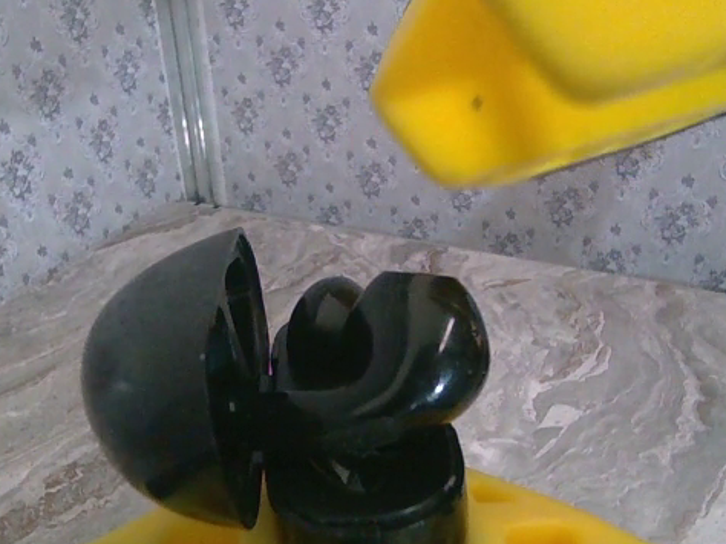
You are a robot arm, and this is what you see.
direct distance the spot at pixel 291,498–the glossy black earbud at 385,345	2.0cm
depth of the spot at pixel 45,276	63.1cm
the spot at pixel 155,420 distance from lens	6.1cm
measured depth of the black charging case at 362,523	6.4cm
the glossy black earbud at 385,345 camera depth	6.9cm
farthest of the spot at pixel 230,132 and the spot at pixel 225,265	the spot at pixel 230,132
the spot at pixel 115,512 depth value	35.6cm
